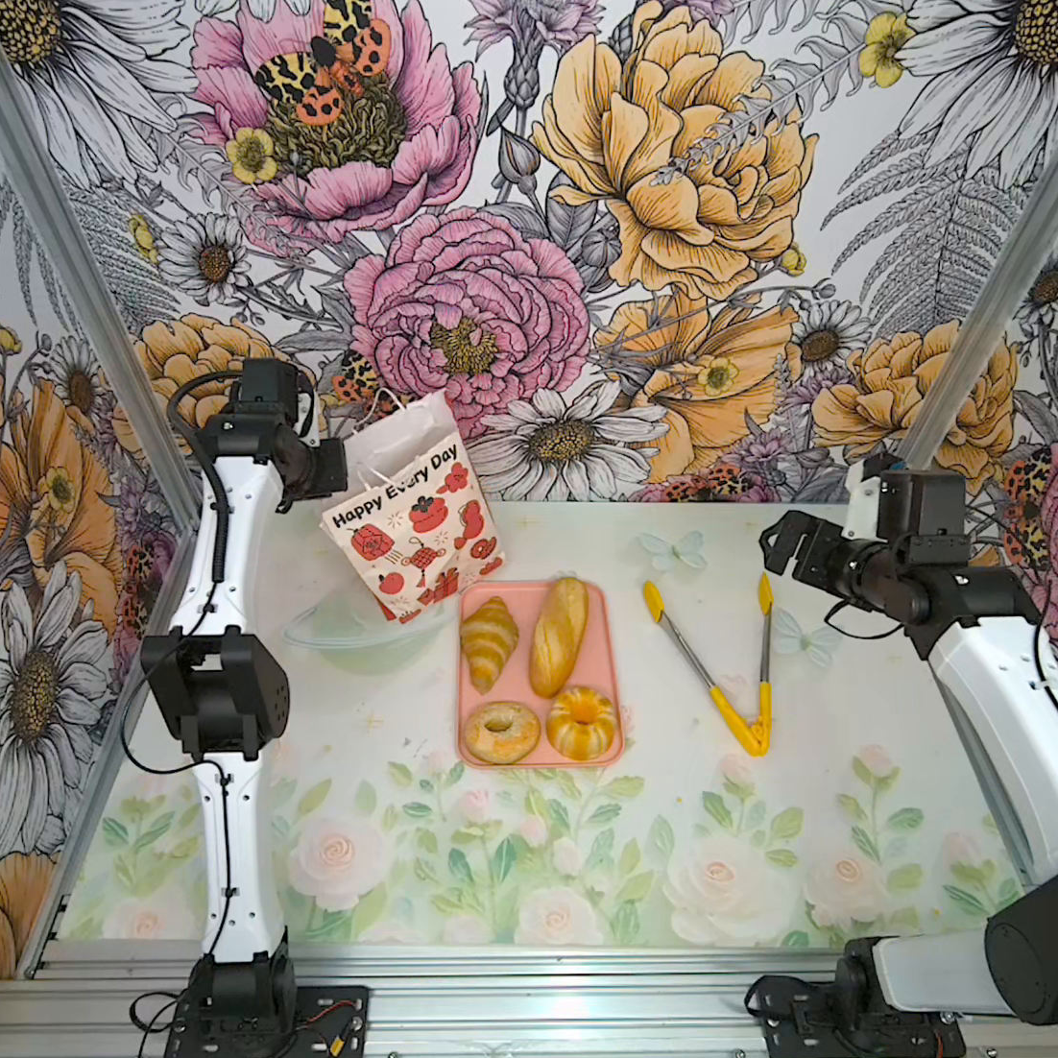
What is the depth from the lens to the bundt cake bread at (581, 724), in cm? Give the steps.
Edge pixels: (581, 685), (581, 763)
True size ≈ 10.0 cm
Apparent size = 763 − 685 = 78 px
Focal length ≈ 730 px
Depth = focal length × true size ÷ apparent size = 730 × 10.0 ÷ 78 = 93.6 cm
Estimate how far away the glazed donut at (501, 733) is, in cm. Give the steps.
Edge pixels: (463, 733), (539, 733)
True size ≈ 9.7 cm
Apparent size = 539 − 463 = 76 px
Depth = focal length × true size ÷ apparent size = 730 × 9.7 ÷ 76 = 93.2 cm
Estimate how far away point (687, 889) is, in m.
0.848
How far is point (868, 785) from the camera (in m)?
0.931
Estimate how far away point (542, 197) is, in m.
0.890
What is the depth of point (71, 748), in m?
0.940
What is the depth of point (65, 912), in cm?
83.4
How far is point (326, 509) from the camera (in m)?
0.920
